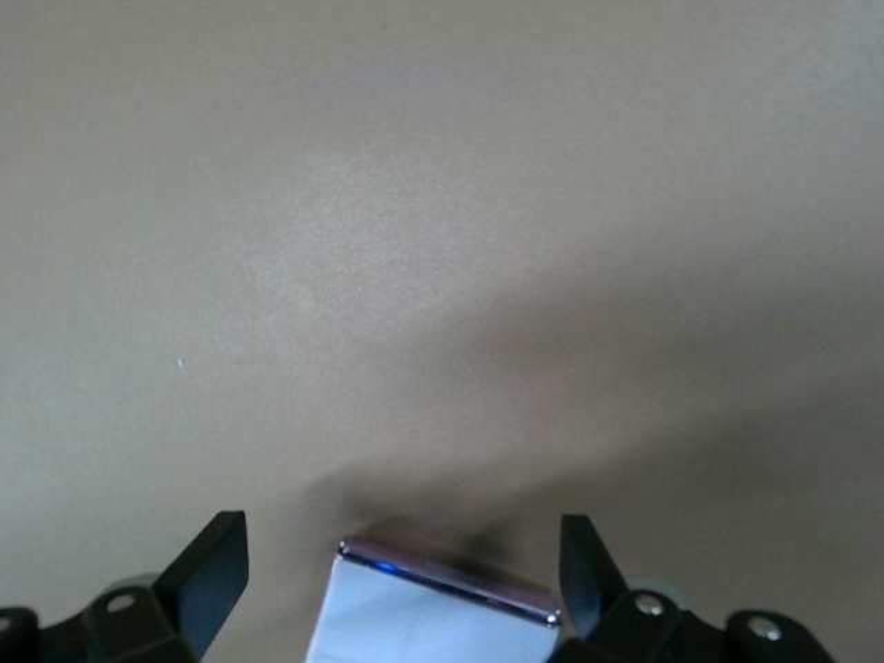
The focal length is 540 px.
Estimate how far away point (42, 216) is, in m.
0.193
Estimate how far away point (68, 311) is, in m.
0.194
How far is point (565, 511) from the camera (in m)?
0.175
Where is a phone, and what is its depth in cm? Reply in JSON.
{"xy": [397, 607], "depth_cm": 16.6}
